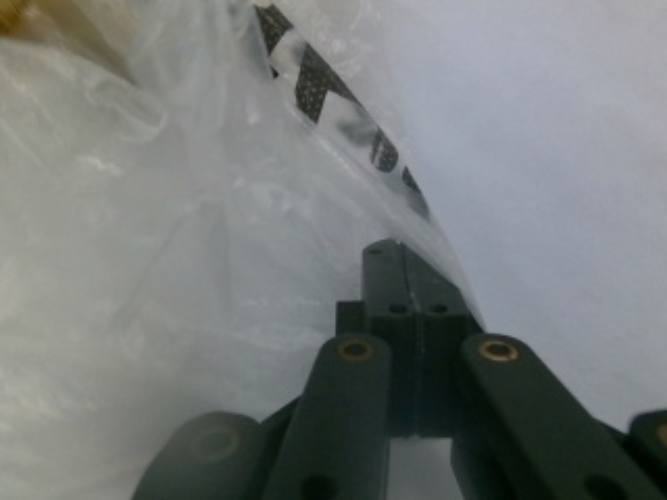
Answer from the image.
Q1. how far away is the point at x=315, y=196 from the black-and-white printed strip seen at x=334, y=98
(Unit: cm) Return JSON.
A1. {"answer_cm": 4.0}

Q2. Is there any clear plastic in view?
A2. Yes, crinkled see-through plastic covers much of the left side.

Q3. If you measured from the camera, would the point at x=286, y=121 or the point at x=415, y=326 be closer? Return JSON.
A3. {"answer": "point at x=415, y=326"}

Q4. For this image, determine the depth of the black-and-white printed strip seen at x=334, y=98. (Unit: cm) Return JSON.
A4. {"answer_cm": 17.6}

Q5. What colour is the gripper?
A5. Black or very dark grey

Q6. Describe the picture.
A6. A robot gripper points at crinkled clear plastic with a patterned edge, lying beside a plain pale surface.

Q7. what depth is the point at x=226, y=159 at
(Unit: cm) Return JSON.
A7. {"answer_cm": 17.6}

